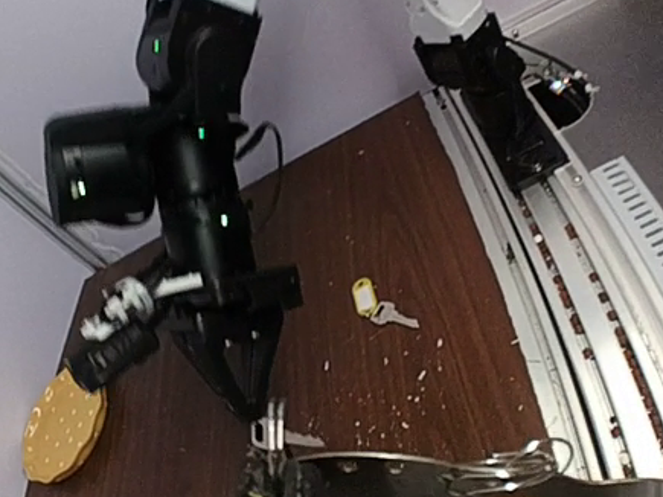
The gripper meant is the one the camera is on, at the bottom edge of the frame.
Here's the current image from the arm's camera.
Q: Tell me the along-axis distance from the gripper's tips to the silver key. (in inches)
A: 13.3
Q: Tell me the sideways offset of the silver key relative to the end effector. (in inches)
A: right by 3.9
